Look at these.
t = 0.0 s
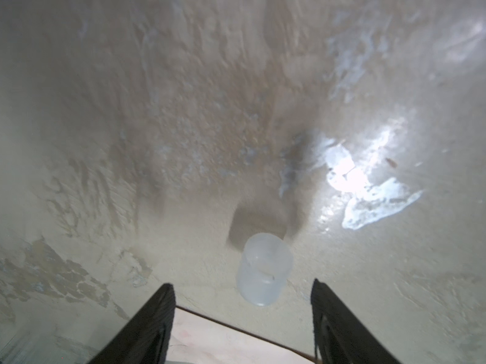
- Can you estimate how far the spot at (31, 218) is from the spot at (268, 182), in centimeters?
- ~17.2 cm
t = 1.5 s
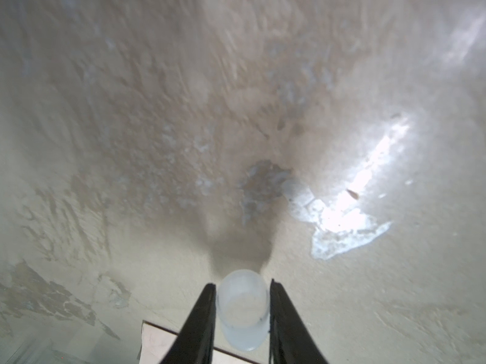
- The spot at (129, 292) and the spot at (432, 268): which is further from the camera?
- the spot at (129, 292)
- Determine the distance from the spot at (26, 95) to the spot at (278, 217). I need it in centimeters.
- ~11.0 cm
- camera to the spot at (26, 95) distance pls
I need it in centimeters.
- ~8.0 cm
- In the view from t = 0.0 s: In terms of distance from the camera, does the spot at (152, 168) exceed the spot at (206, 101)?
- yes
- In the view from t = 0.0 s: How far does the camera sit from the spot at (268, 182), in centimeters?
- ~9.7 cm
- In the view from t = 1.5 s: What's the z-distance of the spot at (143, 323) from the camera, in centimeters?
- ~18.0 cm
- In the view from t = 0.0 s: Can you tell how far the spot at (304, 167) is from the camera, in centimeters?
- ~8.9 cm
